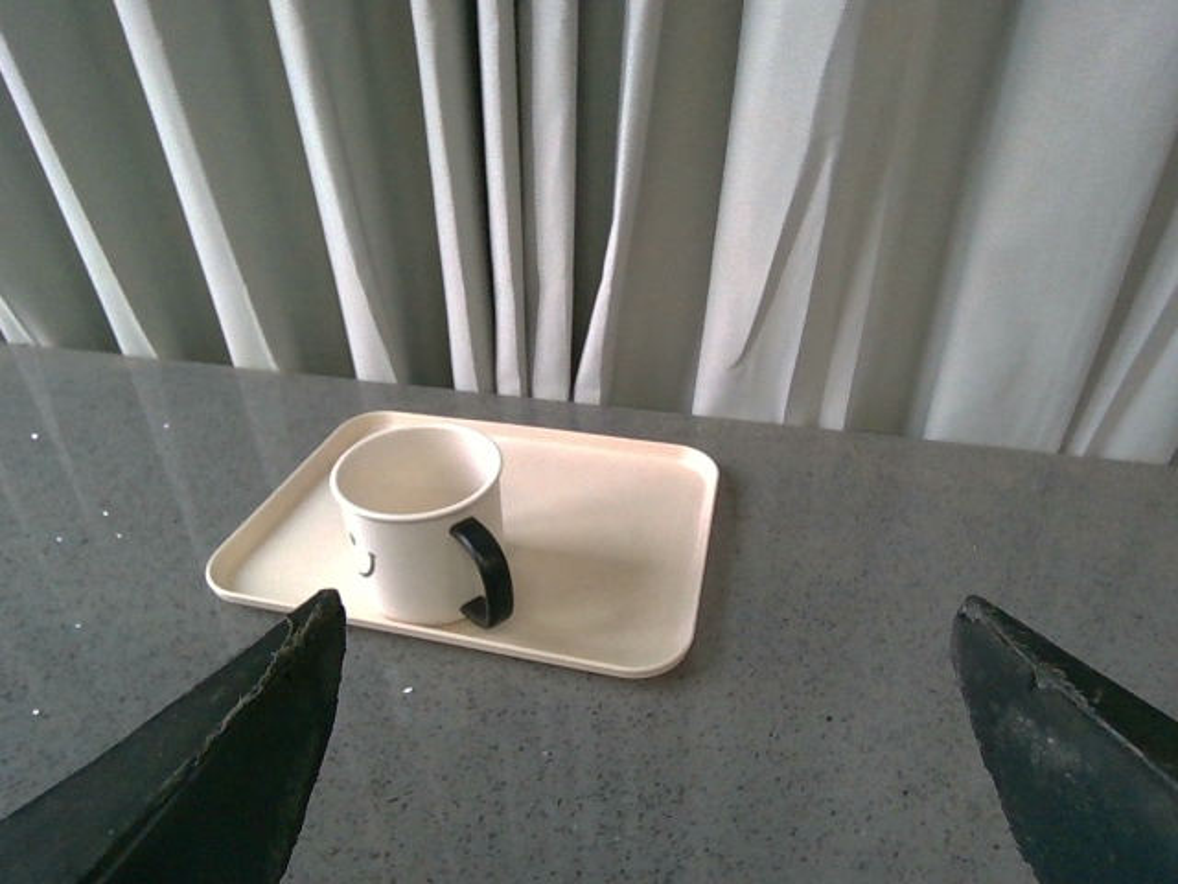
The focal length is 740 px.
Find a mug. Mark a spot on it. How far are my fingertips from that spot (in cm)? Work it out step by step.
Where the fingertips would meet: pixel (647, 615), depth ~ 10.0 cm
Mug: pixel (415, 488), depth ~ 46.7 cm
Forward = object depth - fingertip depth = 46.7 - 10.0 = 36.7 cm
Right of the fingertips ~ -11.9 cm
Down from the fingertips ~ 0.2 cm
Straight-line distance = sqrt(forward**2 + right**2 + down**2) = sqrt(36.7**2 + (-11.9)**2 + 0.2**2) = 38.6 cm
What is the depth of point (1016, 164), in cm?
47.5
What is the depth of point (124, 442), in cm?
61.4
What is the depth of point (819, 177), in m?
0.49
